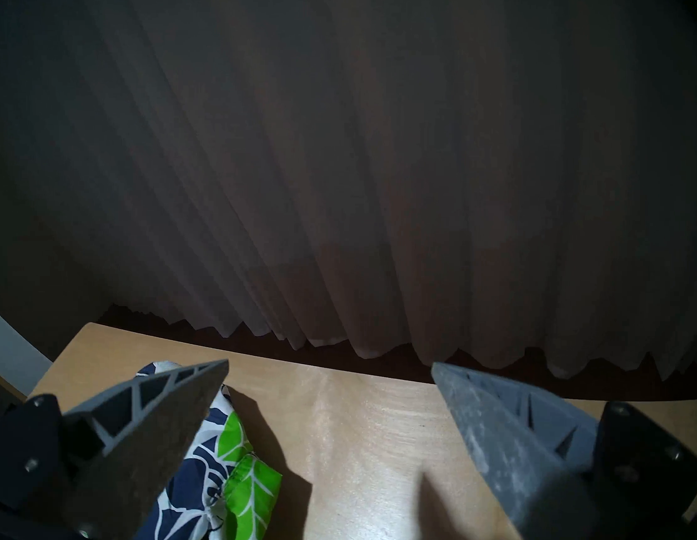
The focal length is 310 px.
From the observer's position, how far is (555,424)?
68 millimetres

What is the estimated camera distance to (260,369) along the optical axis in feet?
1.296

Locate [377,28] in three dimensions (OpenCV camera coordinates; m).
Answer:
(0.059, -0.458, 0.535)

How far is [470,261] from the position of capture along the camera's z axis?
839 mm

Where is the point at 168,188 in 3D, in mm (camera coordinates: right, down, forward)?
(-615, -284, 980)

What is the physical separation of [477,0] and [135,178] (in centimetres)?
114.6

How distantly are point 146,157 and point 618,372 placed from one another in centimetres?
169.7

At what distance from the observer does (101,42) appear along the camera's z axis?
2.177 ft

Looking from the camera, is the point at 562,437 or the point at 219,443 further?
the point at 219,443

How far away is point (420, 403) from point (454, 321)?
0.766 meters

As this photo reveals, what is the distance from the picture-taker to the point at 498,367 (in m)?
1.040

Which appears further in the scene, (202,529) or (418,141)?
(418,141)

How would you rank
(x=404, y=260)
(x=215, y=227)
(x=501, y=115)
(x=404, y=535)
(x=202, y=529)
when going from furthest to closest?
(x=215, y=227), (x=404, y=260), (x=501, y=115), (x=404, y=535), (x=202, y=529)

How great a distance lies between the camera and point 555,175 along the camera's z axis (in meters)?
0.596

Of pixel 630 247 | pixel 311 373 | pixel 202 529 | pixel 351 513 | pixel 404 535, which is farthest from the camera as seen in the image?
pixel 630 247

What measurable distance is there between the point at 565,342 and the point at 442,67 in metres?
0.835

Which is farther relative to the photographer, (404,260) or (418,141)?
(404,260)

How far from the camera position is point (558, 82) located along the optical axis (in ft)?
1.572

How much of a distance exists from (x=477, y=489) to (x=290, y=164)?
78.5cm

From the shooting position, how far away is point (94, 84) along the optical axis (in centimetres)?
76.4

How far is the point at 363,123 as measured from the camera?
2.227 ft

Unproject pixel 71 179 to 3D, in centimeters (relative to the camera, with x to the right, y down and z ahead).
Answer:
(-120.3, -40.6, 111.5)

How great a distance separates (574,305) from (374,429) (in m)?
0.770
